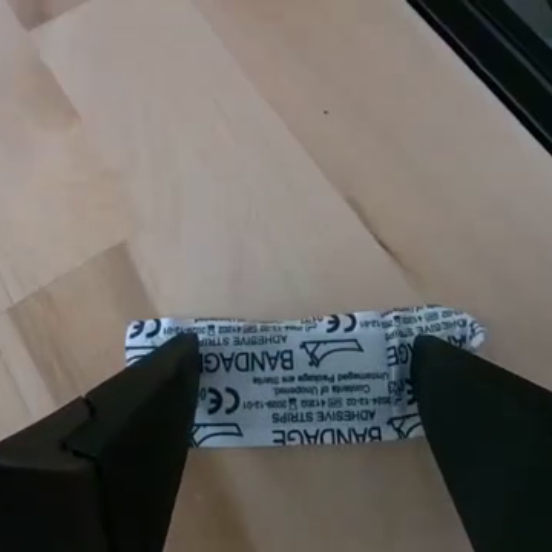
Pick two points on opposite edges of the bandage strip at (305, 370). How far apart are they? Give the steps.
True size ≈ 2.2 cm
Endpoints: (303, 319), (309, 443)
Apparent size = √((309 - 303)² + (443 - 319)²) = 124 px
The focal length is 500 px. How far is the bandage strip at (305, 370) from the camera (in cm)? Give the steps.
Distance = focal length · true size / apparent size = 500 · 2.2 / 124 = 8.9 cm
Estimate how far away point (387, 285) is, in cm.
9.7
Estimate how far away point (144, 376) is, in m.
0.076
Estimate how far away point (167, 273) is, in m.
0.098
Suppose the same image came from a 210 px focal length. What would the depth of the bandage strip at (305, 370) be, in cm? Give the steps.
Distance = focal length · true size / apparent size = 210 · 2.2 / 124 = 3.7 cm
